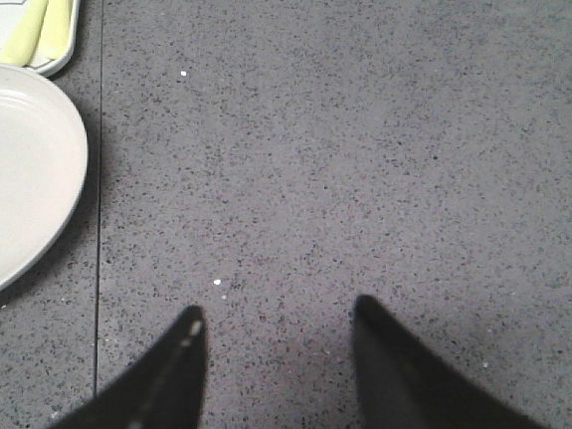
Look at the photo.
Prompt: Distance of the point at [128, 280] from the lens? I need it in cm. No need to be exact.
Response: Approximately 30 cm.

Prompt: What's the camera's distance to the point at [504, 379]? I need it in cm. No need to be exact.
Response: Approximately 28 cm.

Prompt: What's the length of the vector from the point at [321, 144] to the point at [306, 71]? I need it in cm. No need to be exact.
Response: Approximately 7 cm.

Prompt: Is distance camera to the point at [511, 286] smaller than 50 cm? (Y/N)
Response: Y.

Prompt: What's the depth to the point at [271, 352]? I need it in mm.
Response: Approximately 285 mm.

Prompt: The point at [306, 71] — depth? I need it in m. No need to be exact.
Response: Approximately 0.39 m.

